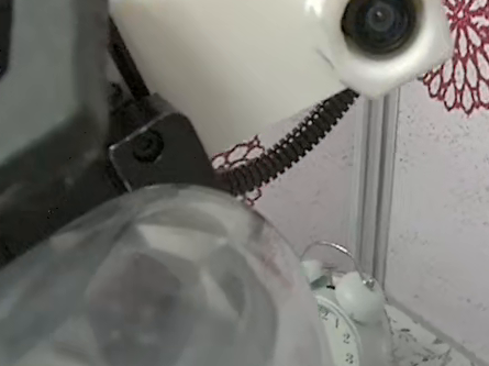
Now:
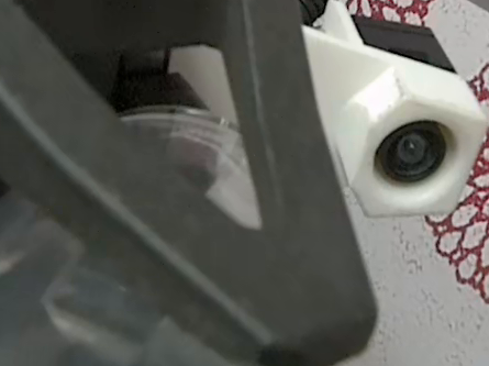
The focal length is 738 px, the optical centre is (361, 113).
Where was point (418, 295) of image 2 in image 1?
out of view
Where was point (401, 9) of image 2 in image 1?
out of view
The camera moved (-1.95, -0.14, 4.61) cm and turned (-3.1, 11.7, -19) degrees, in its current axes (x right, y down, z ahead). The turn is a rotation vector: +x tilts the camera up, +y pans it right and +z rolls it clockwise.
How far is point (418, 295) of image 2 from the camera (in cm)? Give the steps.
Same point in image 1: out of view, so can't triangulate
Estimated depth ≈ 69.8 cm
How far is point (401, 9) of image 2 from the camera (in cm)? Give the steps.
Same point in image 1: out of view, so can't triangulate
Estimated depth ≈ 75.1 cm
